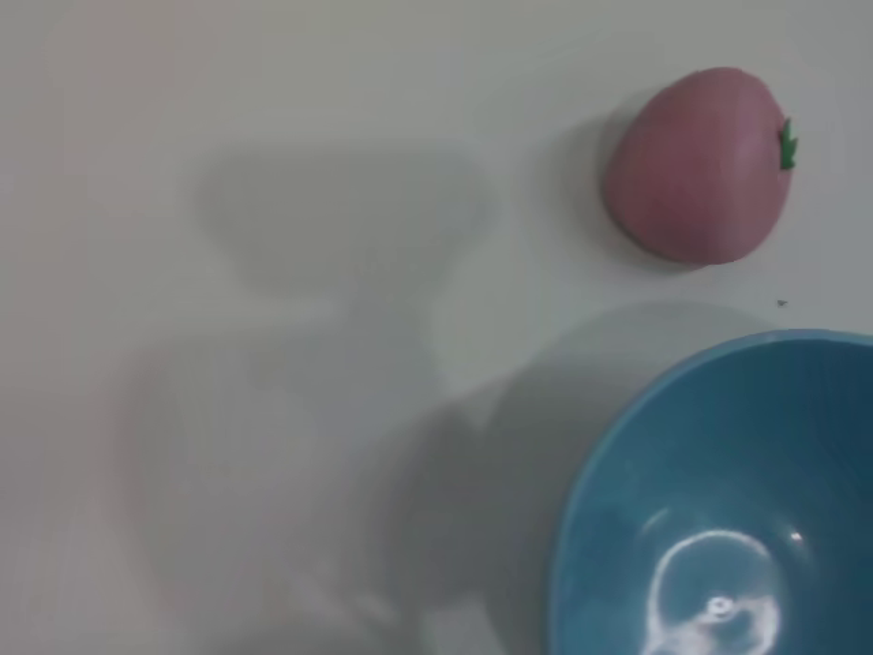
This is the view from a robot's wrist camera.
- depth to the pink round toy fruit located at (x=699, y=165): 25.9 centimeters
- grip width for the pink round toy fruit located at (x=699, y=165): 5.9 centimeters
